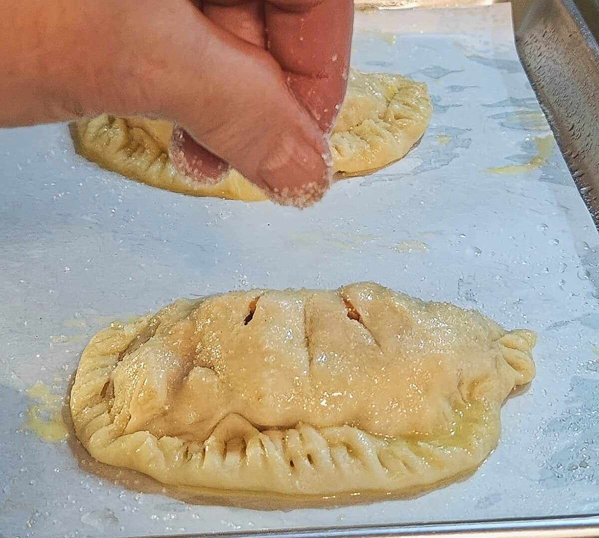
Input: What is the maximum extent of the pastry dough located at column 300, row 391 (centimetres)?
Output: 13.5
